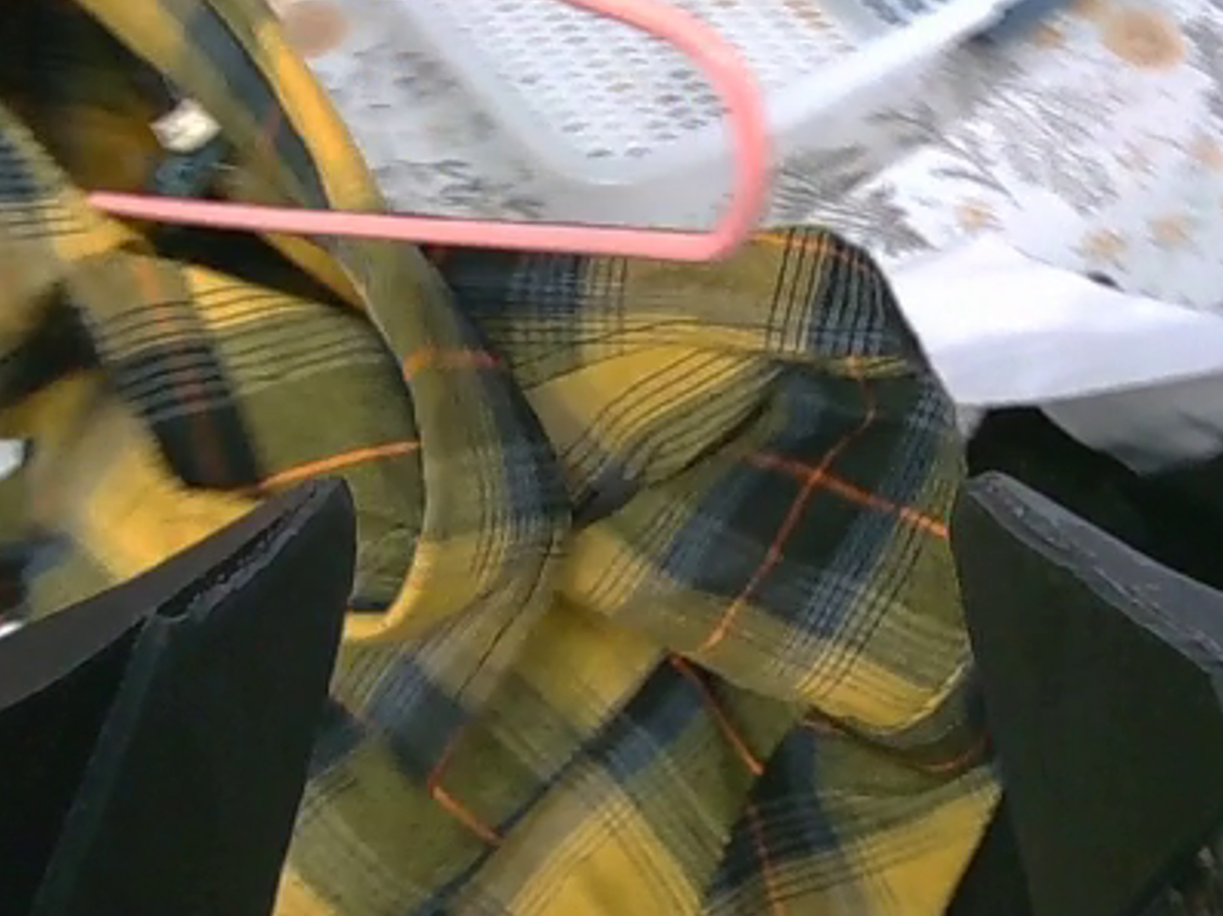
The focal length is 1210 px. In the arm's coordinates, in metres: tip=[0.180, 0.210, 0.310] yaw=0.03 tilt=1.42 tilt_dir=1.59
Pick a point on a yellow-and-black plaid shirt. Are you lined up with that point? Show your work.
Yellow-and-black plaid shirt: at (652, 794)
Where the gripper would land, going straight down: (621, 823)
Offset right in the picture ≈ 0.008 m
Offset up in the picture ≈ 0.008 m
Picture right, in the arm's axes = (cos(yaw), sin(yaw)) = (cos(0.03), sin(0.03)) = (1.000, 0.030)
Picture up, in the arm's axes = (-sin(yaw), cos(yaw)) = (-0.030, 1.000)
Move = offset right × picture right + offset up × picture up = 0.008 × (1.000, 0.030) + 0.008 × (-0.030, 1.000) = (0.008, 0.008) m
Target = tip + move = (0.180, 0.210) + (0.008, 0.008) = (0.188, 0.218) m
Length of the move = √(0.008² + 0.008²) = 0.011 m
Lined up (within 0.02 m)? 0.011 < 0.02, so yes
